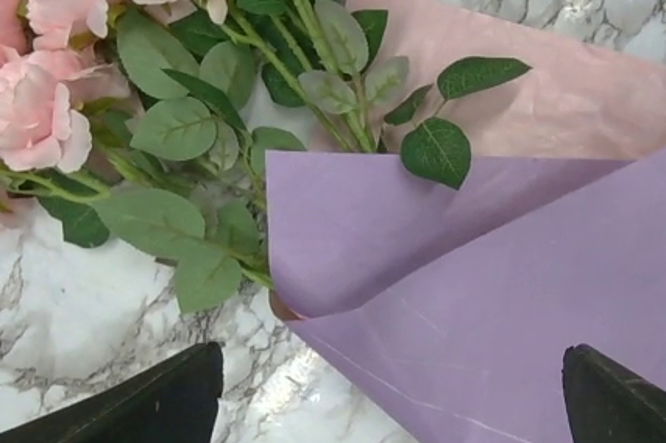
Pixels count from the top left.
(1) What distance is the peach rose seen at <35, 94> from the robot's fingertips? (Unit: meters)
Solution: Distance is 0.251 m.
